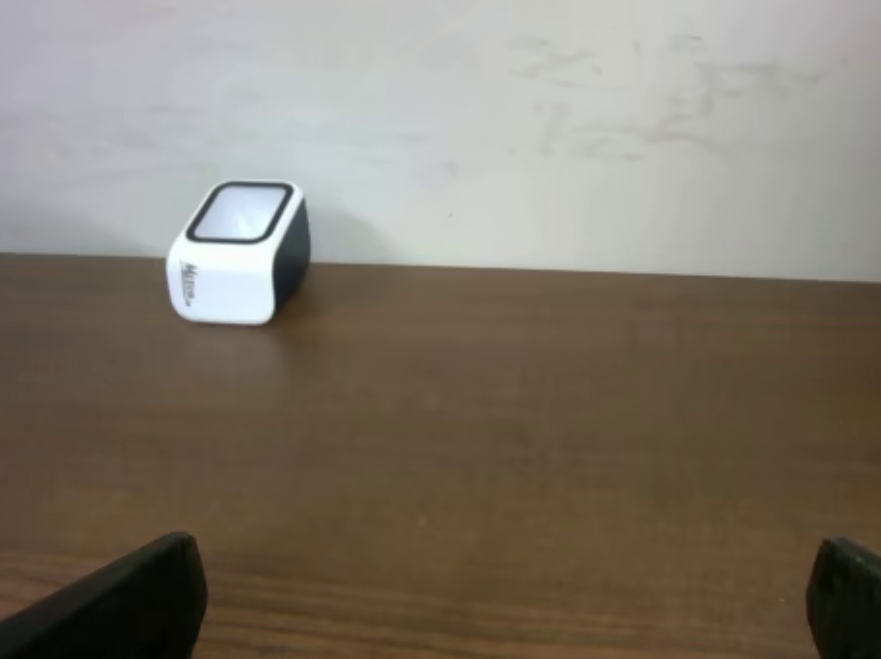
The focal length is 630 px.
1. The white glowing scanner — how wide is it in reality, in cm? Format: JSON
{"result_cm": 11.7}
